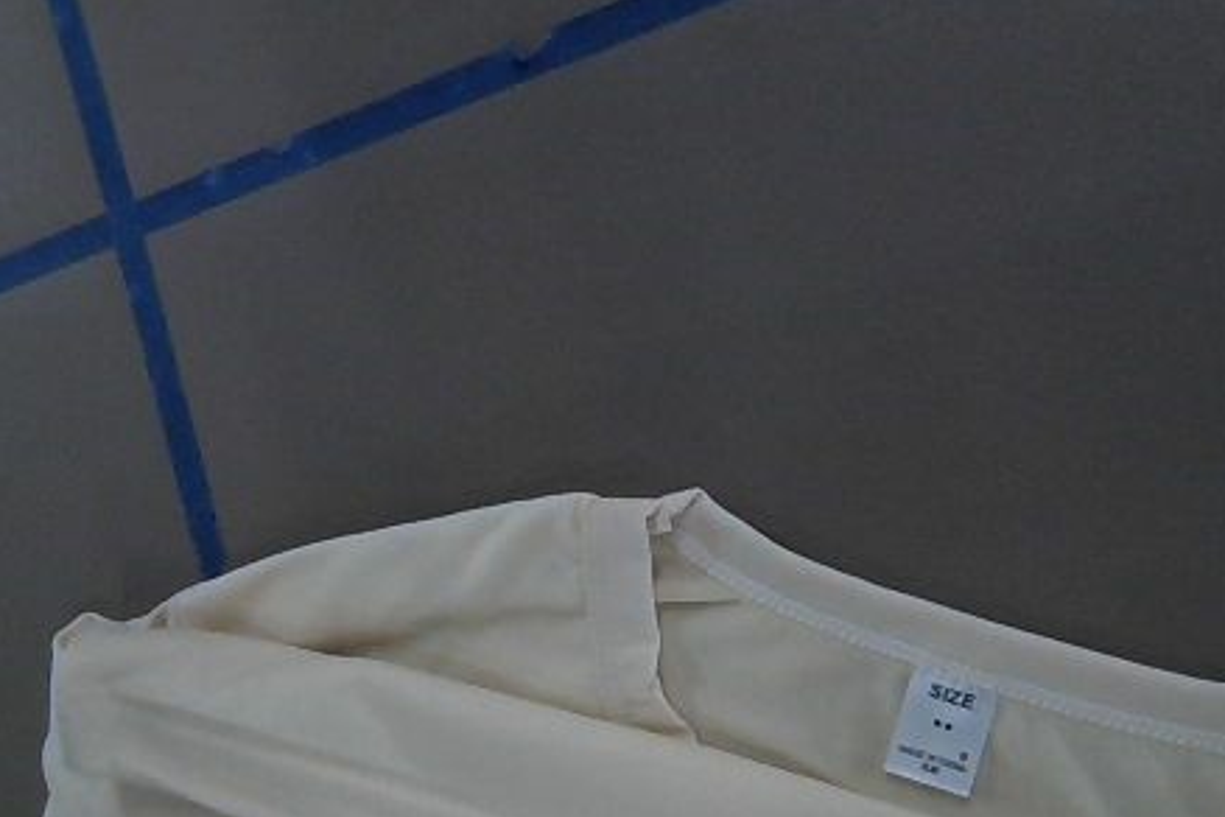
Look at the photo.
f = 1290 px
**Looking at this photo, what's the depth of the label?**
0.305m

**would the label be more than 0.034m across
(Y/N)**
N

